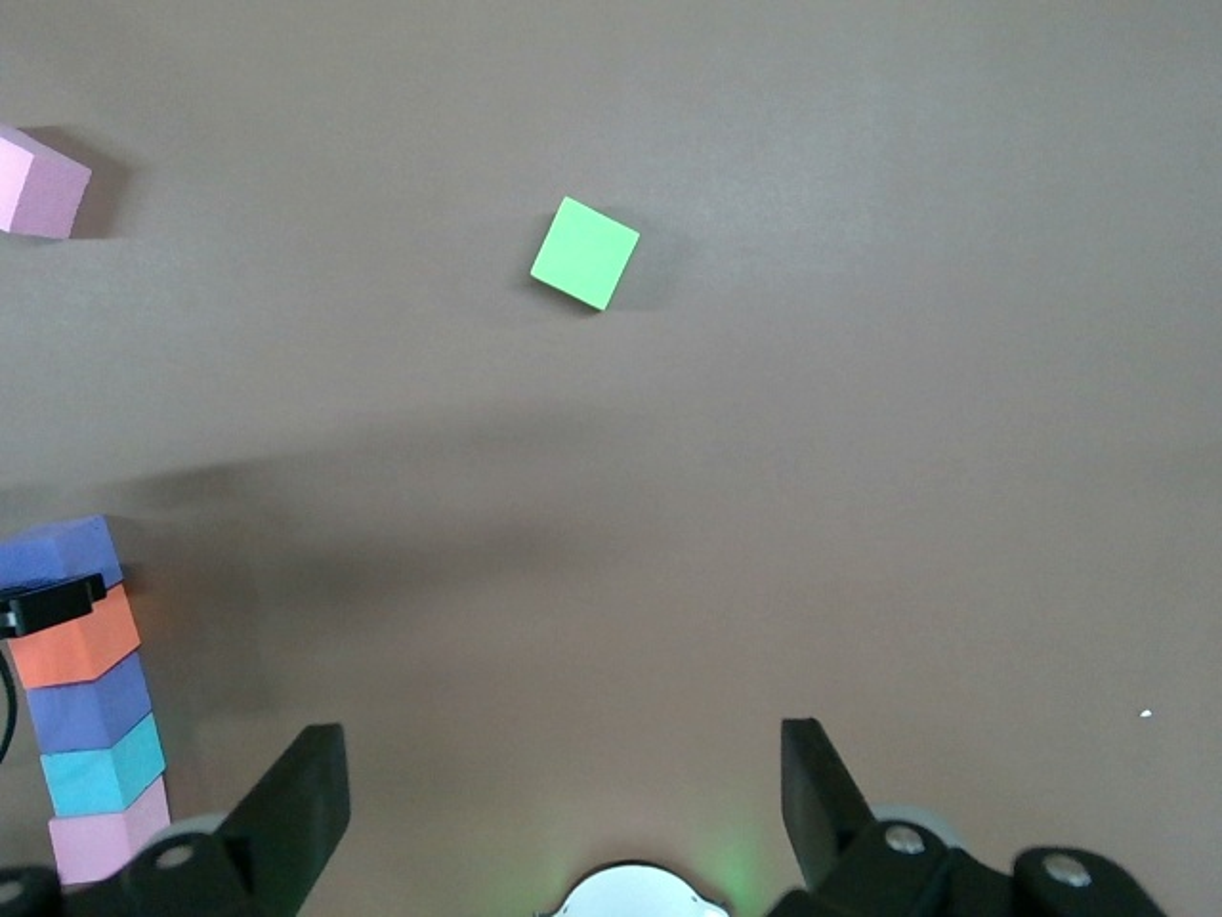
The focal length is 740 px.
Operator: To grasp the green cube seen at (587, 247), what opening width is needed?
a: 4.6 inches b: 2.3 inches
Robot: b
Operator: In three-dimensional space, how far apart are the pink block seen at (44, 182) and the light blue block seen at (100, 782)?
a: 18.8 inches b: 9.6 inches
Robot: a
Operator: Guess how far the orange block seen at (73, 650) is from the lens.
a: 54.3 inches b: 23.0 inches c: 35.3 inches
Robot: b
